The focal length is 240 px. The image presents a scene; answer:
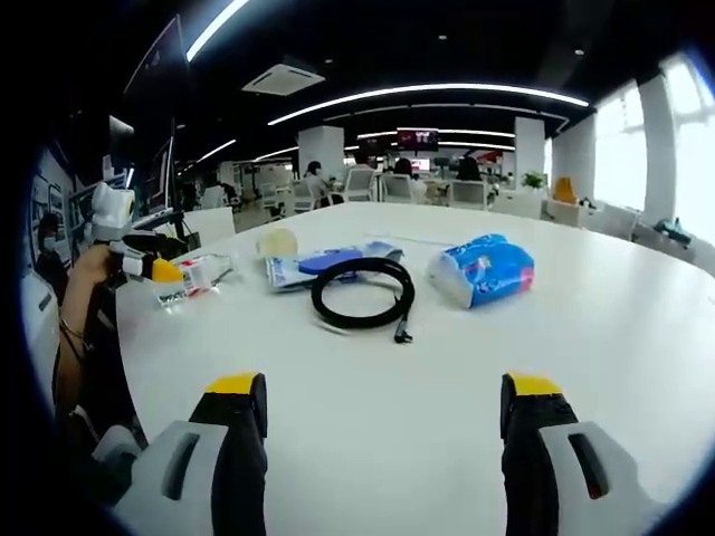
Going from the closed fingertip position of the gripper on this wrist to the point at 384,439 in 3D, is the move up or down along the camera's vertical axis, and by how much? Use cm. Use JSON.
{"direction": "down", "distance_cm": 5.3}

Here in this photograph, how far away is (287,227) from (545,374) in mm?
769

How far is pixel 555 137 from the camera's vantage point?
3427mm

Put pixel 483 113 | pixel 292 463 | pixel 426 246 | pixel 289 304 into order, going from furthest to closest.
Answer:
pixel 483 113 → pixel 426 246 → pixel 289 304 → pixel 292 463

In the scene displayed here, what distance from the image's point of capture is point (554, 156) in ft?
11.80

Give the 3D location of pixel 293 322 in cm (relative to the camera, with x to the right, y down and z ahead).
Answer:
(-9.6, 5.6, 25.2)

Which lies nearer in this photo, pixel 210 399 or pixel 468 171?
pixel 210 399

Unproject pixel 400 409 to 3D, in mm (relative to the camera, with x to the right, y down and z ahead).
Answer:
(16, 98, 149)

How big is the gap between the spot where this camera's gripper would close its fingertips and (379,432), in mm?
52

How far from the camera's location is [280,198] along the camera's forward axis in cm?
434.4

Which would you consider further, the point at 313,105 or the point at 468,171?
the point at 313,105

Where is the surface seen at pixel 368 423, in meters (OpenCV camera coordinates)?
(-0.007, 0.104, 0.139)

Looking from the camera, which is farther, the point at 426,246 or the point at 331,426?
the point at 426,246

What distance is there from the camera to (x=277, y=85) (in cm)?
270.3

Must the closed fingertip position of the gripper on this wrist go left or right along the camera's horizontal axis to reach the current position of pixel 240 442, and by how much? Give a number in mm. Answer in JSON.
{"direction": "left", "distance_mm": 56}

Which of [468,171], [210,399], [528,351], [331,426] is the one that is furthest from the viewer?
[468,171]

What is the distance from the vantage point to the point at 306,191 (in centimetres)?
345.8

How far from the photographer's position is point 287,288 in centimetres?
32.1

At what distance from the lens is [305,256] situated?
0.41m

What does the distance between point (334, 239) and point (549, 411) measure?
0.54 m

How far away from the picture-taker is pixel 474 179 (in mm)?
2823

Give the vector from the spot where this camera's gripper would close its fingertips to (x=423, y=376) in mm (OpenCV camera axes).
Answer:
(26, 29, 50)

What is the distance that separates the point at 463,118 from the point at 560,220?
3435 mm

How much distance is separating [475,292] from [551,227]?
0.73 metres

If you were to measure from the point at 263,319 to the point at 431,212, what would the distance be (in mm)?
765

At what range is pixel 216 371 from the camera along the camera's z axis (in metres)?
0.17

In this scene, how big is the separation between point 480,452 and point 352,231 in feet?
1.89
